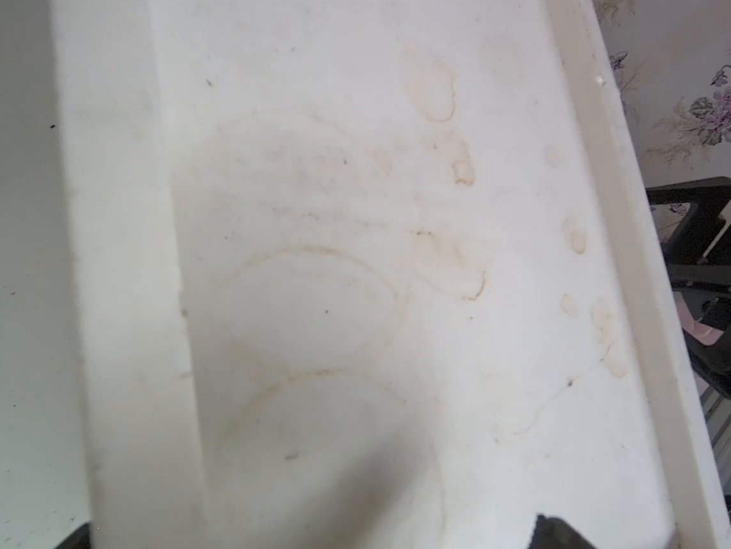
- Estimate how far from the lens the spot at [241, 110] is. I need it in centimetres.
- roughly 11.0 cm
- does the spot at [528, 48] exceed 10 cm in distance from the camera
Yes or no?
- yes
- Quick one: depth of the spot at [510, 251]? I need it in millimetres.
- roughly 149 mm
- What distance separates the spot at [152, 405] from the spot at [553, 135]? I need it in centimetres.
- roughly 16.9 cm
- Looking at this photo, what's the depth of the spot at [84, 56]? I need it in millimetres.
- roughly 67 mm
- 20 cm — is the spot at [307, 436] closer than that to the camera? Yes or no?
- yes
